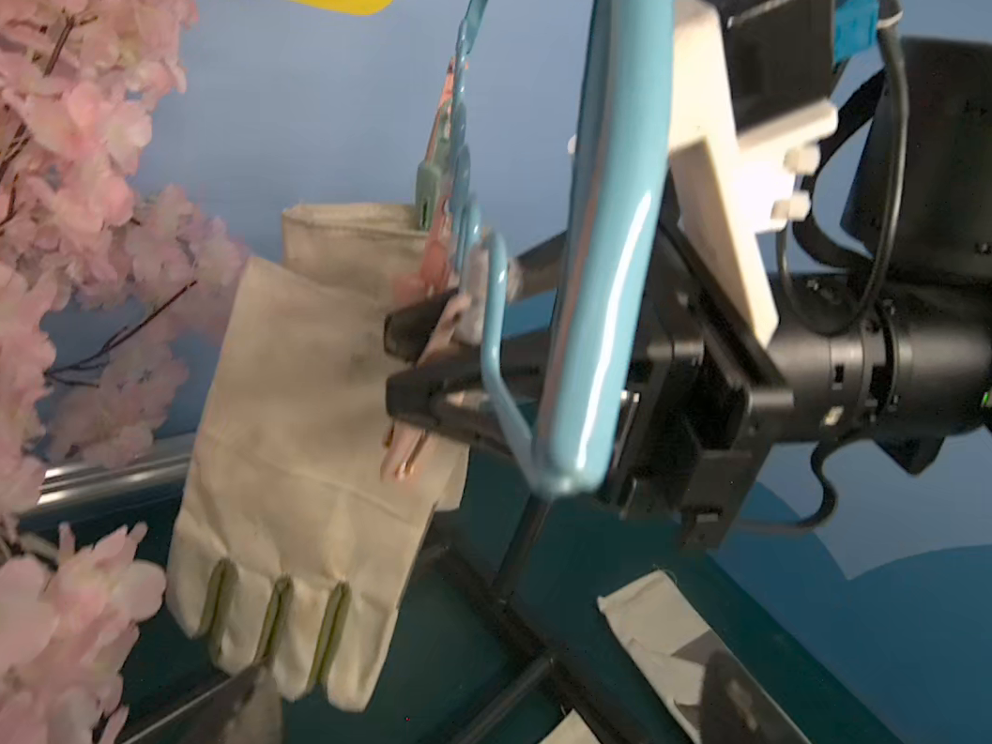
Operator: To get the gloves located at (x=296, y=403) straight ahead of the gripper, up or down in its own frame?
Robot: You'd move down.
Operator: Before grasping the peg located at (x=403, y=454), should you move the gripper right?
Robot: no
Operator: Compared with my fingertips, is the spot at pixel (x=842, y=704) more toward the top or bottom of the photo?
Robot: The spot at pixel (x=842, y=704) is nearer the bottom of the photo than the fingertips.
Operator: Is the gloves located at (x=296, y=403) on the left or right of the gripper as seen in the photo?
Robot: Going by the photo, left.
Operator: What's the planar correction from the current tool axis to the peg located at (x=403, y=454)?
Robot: You'd move 1.1 inches left and 1.7 inches down.
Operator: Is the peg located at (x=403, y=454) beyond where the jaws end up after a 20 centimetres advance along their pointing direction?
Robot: no
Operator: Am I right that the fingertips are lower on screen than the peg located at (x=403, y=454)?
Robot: Yes.
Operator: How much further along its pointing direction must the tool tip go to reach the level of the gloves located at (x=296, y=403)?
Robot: 5.5 inches more.
